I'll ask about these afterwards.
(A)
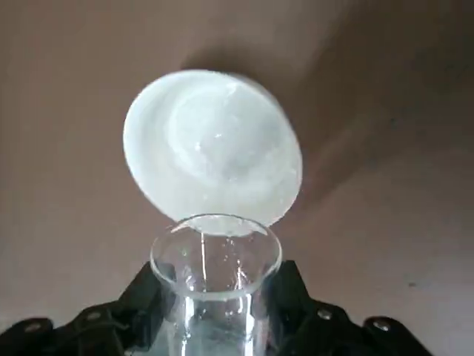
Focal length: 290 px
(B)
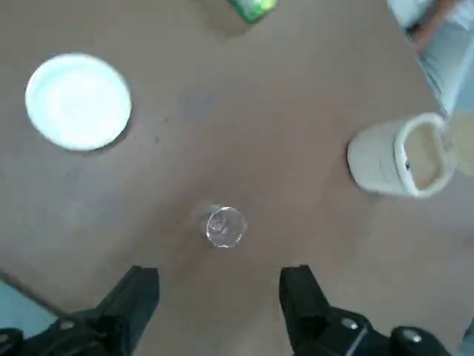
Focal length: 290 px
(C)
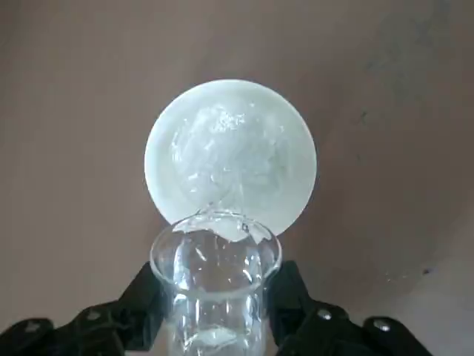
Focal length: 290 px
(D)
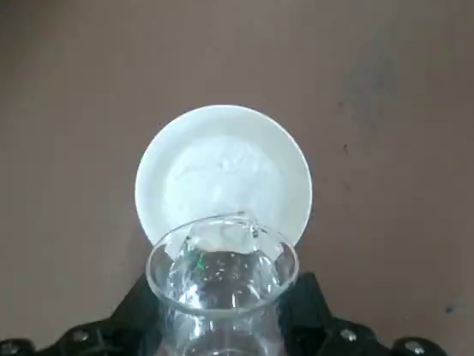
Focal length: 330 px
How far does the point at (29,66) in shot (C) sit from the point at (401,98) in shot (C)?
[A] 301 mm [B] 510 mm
A
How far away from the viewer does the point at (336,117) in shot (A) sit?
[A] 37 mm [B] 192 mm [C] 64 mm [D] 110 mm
B
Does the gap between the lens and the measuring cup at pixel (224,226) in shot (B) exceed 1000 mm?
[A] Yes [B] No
B
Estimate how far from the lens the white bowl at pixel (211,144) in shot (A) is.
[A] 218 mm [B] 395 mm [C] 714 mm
A
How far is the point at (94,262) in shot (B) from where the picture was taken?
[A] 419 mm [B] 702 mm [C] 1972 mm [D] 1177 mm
A
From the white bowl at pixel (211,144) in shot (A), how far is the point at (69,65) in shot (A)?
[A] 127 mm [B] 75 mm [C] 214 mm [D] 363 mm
A
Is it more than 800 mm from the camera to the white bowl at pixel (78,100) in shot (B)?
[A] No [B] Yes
A
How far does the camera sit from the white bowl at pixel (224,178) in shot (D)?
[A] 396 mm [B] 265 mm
B
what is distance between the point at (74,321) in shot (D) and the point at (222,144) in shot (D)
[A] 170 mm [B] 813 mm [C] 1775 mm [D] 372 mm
A
